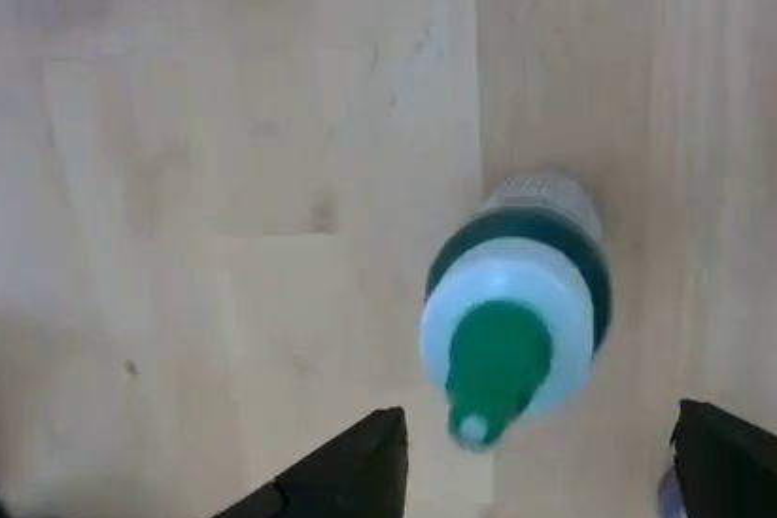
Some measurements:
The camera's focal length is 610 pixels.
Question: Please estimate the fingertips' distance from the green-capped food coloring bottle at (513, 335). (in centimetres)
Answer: 2.2

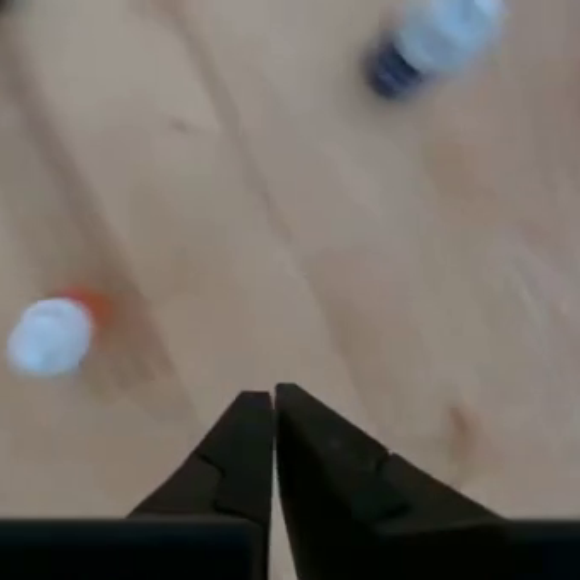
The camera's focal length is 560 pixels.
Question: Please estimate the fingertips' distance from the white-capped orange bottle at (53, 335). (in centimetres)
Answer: 4.9

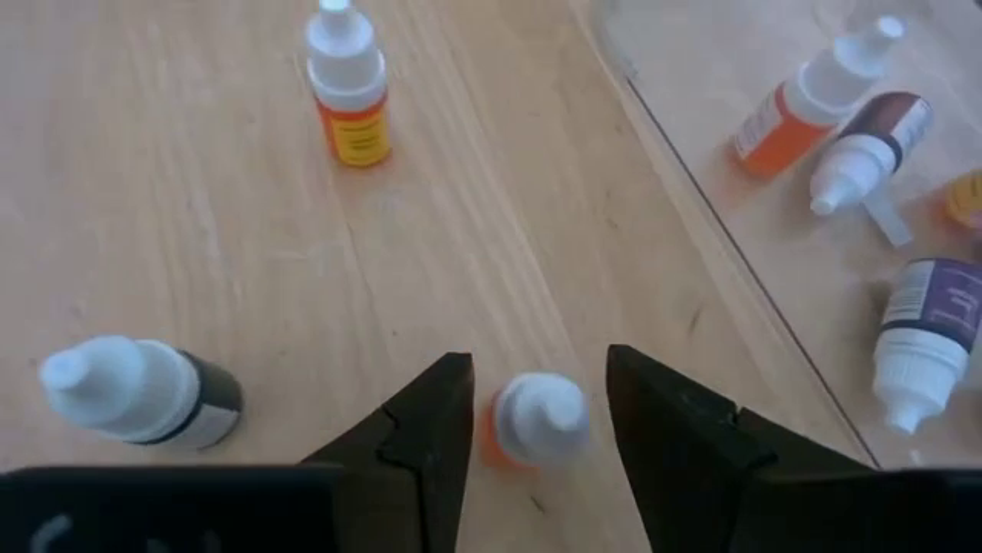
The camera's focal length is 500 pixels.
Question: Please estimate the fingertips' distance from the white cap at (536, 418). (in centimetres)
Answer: 3.0

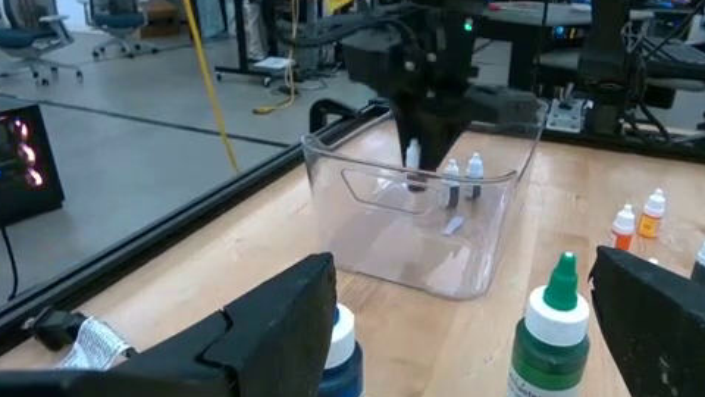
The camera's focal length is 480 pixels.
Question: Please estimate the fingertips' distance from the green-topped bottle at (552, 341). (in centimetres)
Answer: 12.4

